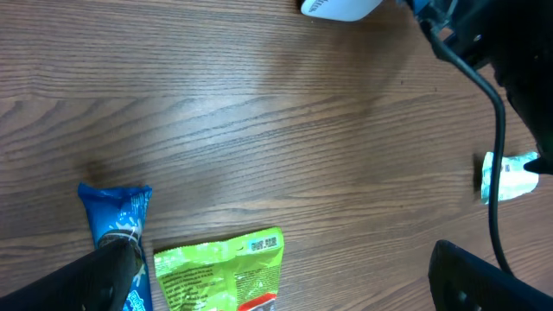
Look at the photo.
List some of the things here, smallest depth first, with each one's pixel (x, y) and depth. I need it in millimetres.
1. blue plastic packet: [117, 212], 247 mm
2. green plastic packet: [241, 273], 314 mm
3. white and teal packet: [515, 181], 455 mm

